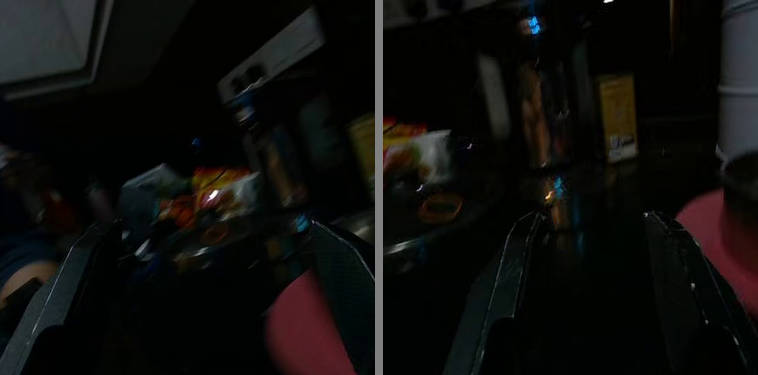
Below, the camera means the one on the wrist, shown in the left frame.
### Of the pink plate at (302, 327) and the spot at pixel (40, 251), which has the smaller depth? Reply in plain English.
The pink plate at (302, 327) is the nearer one.

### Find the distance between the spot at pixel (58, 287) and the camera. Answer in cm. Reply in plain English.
7.2 cm from the camera.

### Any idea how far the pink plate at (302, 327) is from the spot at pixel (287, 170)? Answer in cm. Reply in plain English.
Just about 31.5 cm.

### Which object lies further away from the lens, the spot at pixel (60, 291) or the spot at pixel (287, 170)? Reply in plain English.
That would be the spot at pixel (287, 170).

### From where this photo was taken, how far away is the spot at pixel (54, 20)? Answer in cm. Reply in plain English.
Its depth is about 93.7 cm.

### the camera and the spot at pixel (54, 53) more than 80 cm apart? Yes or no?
yes

